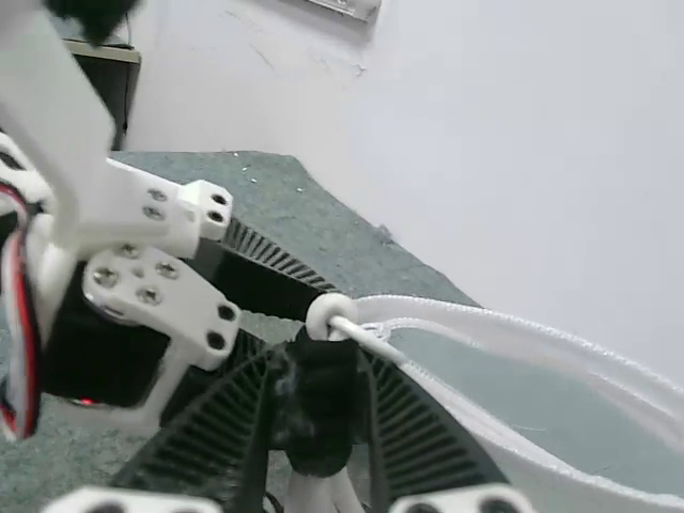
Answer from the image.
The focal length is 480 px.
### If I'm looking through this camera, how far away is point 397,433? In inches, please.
Estimated at 3.7 in.

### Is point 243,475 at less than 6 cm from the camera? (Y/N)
N

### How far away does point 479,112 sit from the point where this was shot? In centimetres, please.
54.0 cm.

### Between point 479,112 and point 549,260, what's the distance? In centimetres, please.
I'd say 18.0 cm.

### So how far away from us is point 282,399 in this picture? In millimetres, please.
Roughly 112 mm from the viewpoint.

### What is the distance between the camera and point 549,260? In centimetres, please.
Around 50.3 cm.

